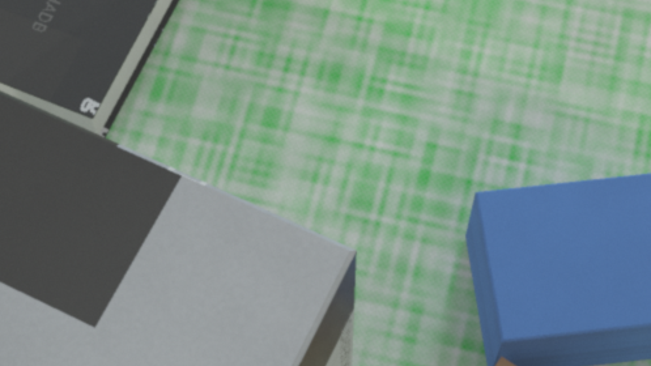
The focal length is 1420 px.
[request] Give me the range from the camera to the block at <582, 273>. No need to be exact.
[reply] approximately 38 centimetres
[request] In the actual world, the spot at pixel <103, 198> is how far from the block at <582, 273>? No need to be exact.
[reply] approximately 20 centimetres
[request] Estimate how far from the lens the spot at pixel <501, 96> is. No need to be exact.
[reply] approximately 44 centimetres
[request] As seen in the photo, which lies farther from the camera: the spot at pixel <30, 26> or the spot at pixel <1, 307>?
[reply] the spot at pixel <30, 26>
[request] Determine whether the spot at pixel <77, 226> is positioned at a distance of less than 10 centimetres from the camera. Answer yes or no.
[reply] no
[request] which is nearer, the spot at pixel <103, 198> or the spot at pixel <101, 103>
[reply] the spot at pixel <103, 198>
